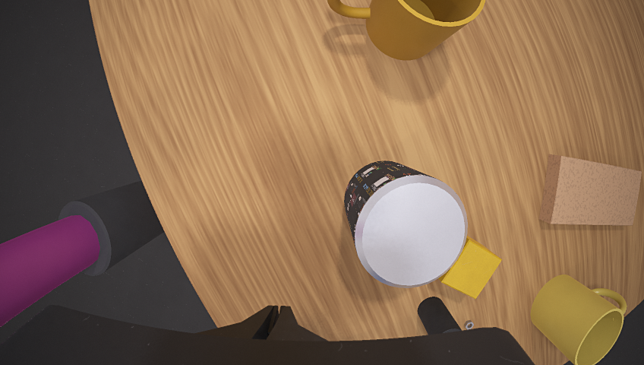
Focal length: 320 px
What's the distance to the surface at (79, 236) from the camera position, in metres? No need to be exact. 0.25m.
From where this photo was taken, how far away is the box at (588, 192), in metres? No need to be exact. 0.27m.
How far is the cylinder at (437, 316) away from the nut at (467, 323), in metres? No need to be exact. 0.07m.
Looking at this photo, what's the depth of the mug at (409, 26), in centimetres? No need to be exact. 19cm.
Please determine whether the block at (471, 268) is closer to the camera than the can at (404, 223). No.
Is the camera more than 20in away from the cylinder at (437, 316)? No.
